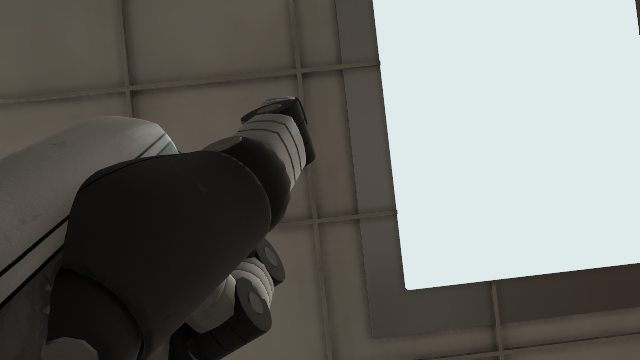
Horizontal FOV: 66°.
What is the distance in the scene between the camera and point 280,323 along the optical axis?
1.800 meters

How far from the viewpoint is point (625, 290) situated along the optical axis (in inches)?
71.83

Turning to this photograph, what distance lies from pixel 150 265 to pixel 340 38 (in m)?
1.800

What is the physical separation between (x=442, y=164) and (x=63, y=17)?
1.483m

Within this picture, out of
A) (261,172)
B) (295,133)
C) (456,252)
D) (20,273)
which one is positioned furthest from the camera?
(456,252)

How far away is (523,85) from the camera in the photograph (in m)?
1.793

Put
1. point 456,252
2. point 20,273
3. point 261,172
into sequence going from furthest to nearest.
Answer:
point 456,252, point 261,172, point 20,273

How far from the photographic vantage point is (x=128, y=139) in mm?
140

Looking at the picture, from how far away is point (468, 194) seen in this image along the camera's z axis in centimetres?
177.5

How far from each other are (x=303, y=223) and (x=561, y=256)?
940mm

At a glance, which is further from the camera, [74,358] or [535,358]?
[535,358]

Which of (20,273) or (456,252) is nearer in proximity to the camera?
(20,273)

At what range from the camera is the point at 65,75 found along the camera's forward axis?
1800 mm

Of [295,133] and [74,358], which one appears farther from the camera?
[295,133]

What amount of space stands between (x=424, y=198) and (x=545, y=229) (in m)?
0.454

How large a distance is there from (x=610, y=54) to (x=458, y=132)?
63.5 centimetres

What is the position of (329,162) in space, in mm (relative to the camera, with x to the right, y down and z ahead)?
(35, -65, 1822)

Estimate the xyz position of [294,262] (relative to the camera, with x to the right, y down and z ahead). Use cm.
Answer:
(-9.4, 30.3, 180.8)

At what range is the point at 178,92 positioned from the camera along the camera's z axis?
5.943 feet

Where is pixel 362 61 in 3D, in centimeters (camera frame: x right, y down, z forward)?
(15.7, -43.7, 181.7)

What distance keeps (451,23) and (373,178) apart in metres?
0.630

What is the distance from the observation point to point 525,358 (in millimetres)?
1825

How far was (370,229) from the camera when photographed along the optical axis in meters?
1.800
